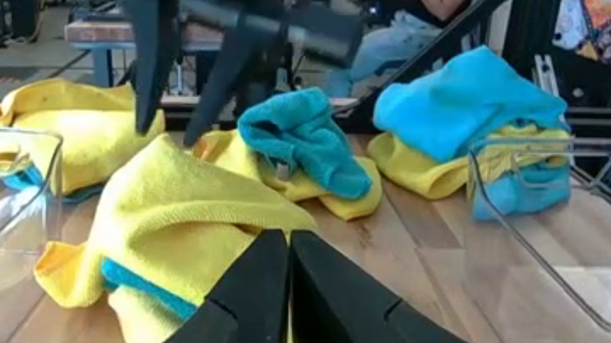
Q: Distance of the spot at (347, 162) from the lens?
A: approx. 55.2cm
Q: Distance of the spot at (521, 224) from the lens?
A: approx. 53.8cm
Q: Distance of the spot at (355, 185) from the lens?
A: approx. 52.8cm
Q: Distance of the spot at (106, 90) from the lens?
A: approx. 65.2cm
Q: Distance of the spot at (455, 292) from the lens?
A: approx. 42.6cm
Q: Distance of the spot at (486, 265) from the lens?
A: approx. 46.5cm
